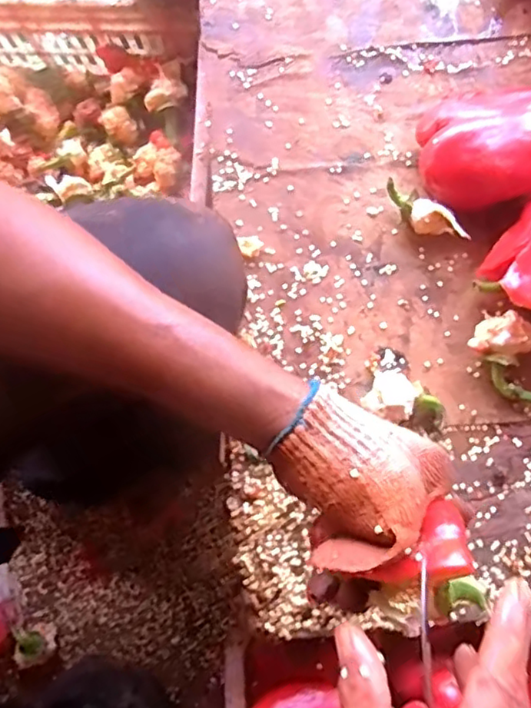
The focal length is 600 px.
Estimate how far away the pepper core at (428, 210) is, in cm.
49.8
